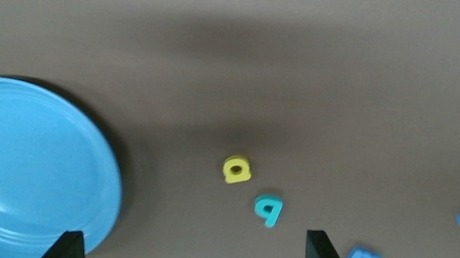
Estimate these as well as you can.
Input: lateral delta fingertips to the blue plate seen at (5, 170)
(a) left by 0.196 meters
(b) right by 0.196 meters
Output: a
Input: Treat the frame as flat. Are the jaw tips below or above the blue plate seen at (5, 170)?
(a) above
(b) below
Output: b
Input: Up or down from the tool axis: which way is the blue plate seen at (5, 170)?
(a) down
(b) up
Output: a
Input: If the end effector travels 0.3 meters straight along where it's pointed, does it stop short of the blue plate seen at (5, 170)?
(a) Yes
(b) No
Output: b
